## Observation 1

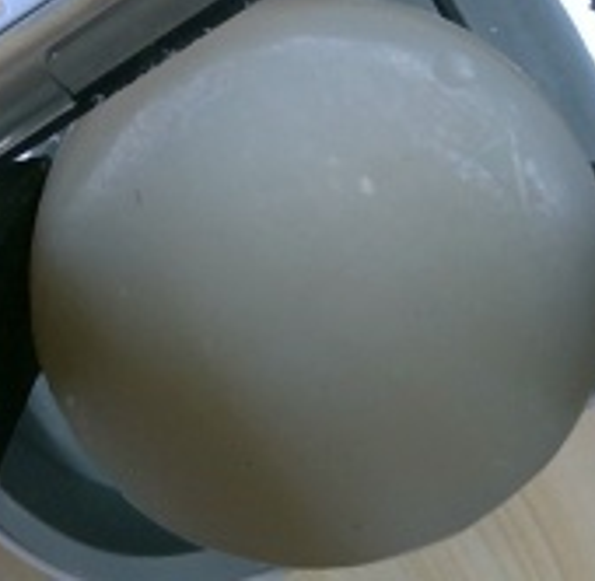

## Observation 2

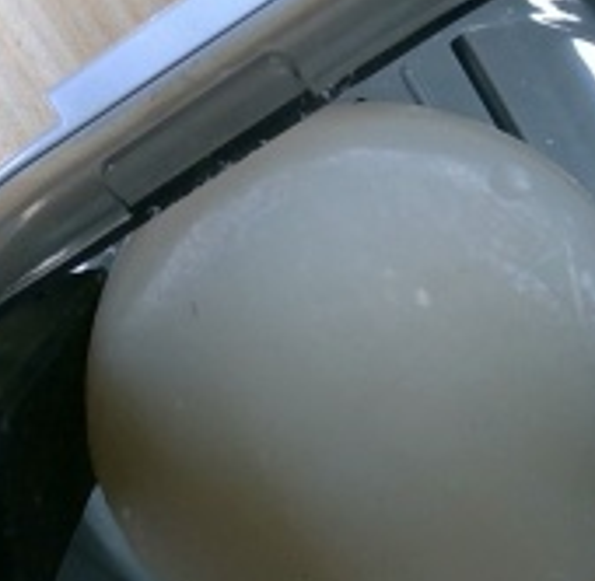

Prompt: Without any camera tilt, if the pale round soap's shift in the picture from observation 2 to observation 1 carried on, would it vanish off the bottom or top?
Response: Top.

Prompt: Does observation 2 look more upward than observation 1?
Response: Yes.

